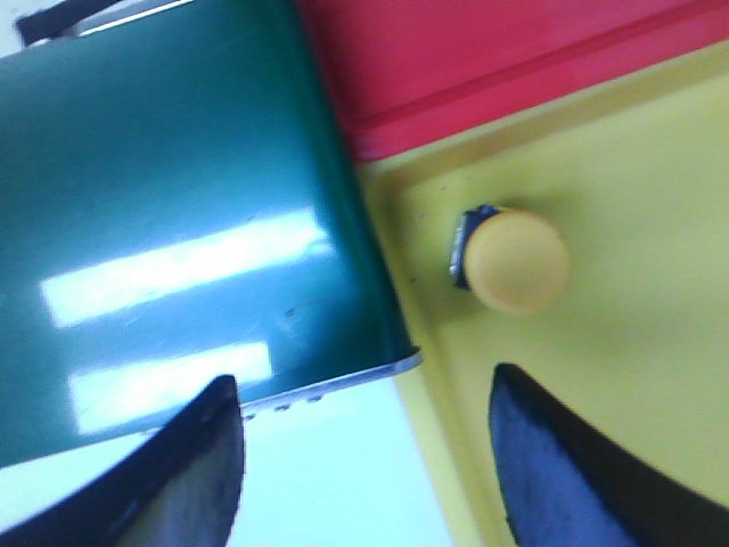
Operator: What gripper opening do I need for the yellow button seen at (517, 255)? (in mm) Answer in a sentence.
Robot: The yellow button seen at (517, 255) is approximately 36 millimeters in width.
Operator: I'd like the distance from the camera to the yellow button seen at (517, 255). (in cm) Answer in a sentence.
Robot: The yellow button seen at (517, 255) is at a depth of 20.0 centimeters.
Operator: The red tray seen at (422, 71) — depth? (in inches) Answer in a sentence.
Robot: Looking through the camera, the red tray seen at (422, 71) is about 10.7 inches away.
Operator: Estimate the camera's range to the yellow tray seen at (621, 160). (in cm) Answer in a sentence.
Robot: From where the picture was taken, the yellow tray seen at (621, 160) is about 27.4 centimeters away.
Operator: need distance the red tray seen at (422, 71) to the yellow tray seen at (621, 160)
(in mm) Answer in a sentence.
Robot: Measured in 3D, the distance from the red tray seen at (422, 71) to the yellow tray seen at (621, 160) is 106 millimeters.
